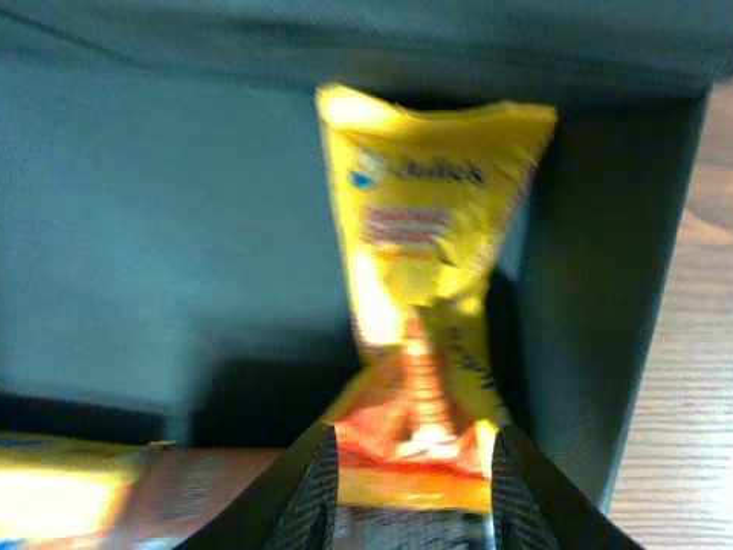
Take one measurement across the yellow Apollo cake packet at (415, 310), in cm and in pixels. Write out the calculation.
Real span ≈ 10.1 cm
Endpoints: (395, 506), (436, 112)
Apparent span = sqrt((436 - 395)^2 + (506 - 112)^2) = 396 px
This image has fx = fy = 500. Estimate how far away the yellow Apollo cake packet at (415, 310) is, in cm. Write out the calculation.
Distance from the camera = focal length * real span / apparent span = 500 * 10.1 / 396 = 12.8 cm
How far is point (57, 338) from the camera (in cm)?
15.7
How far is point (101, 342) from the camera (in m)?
0.16
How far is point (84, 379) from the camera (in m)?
0.16
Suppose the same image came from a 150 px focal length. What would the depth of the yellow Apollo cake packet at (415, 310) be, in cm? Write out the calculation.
Distance from the camera = focal length * real span / apparent span = 150 * 10.1 / 396 = 3.8 cm
